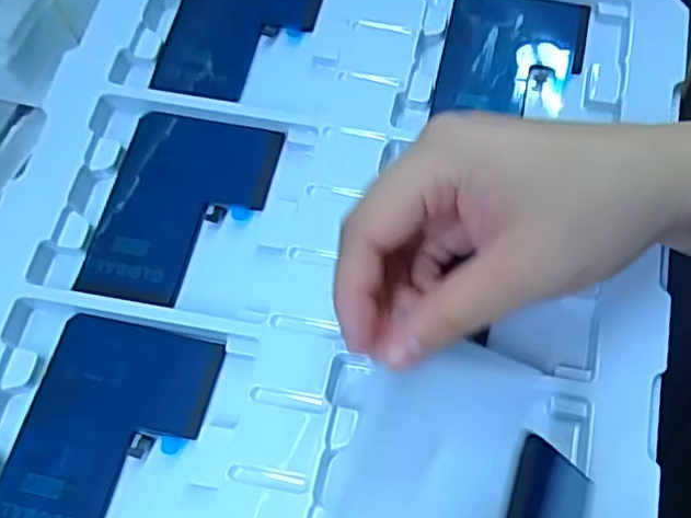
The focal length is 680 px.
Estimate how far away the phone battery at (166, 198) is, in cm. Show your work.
Endpoints: (220, 122), (145, 303)
True size ≈ 8.5 cm
Size in the image = √((220 − 145)² + (303 − 122)²) = 196 px
Distance = focal length × true size / size in the image = 680 × 8.5 / 196 = 29.5 cm
